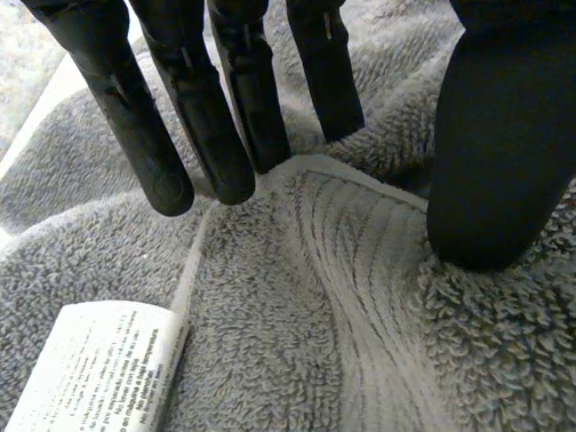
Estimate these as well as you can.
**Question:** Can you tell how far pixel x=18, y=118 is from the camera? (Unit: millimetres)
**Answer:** 574

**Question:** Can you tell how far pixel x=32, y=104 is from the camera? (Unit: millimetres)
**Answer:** 585

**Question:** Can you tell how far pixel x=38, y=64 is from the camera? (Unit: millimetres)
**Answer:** 590

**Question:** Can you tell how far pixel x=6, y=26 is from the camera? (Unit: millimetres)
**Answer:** 566

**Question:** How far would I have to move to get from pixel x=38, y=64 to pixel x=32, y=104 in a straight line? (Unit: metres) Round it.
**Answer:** 0.05

